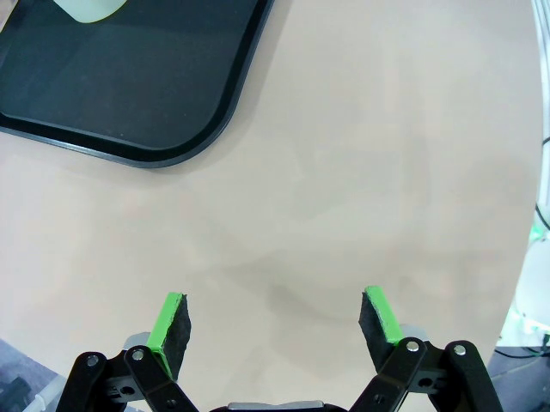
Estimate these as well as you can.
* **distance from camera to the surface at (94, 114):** 0.200m
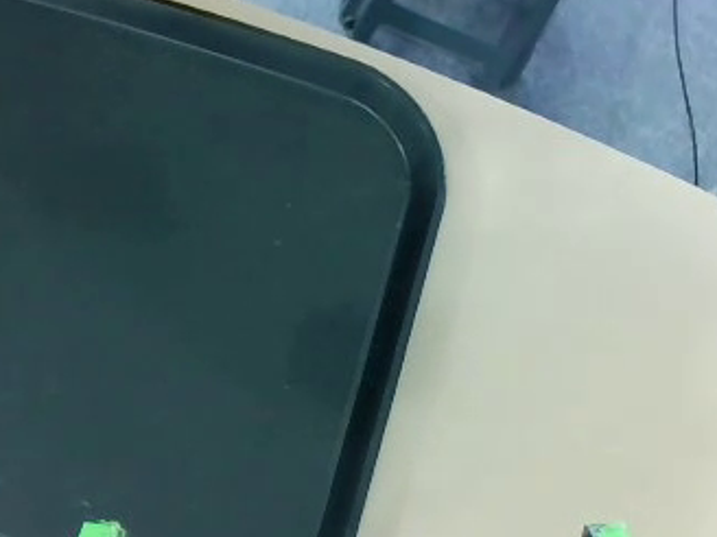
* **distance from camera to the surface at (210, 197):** 0.350m
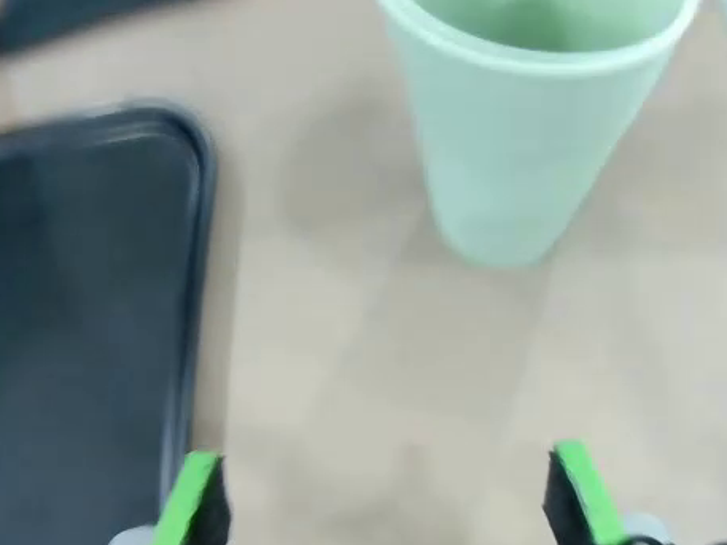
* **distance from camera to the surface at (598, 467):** 0.229m
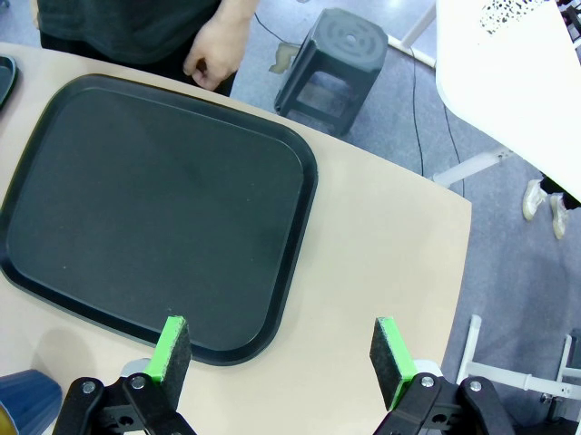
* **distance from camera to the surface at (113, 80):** 0.327m
